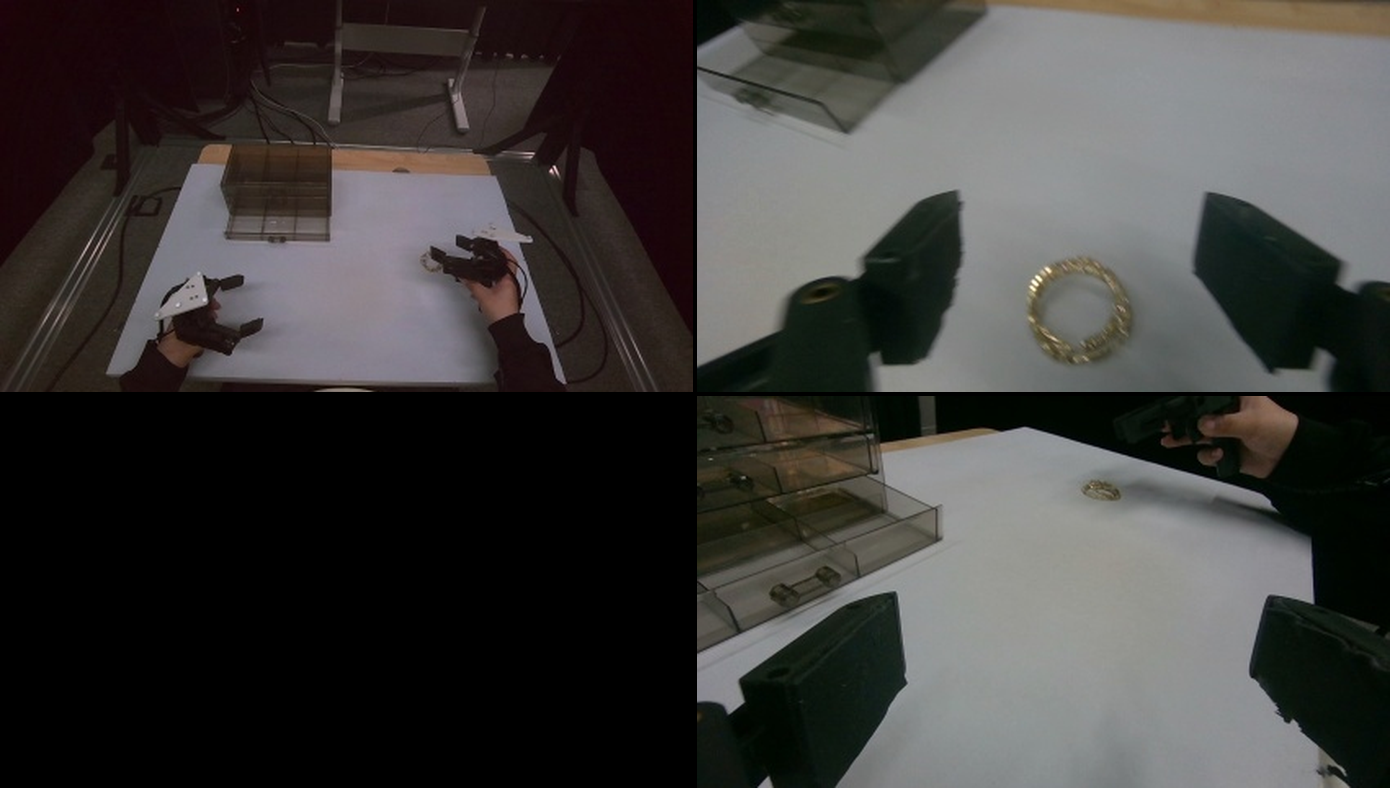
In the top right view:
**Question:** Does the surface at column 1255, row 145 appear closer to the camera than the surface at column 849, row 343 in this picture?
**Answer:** no

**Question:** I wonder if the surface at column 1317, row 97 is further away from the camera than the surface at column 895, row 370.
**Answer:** yes

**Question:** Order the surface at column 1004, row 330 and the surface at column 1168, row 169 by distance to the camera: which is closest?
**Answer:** surface at column 1004, row 330

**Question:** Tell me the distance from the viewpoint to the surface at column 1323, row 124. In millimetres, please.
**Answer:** 209

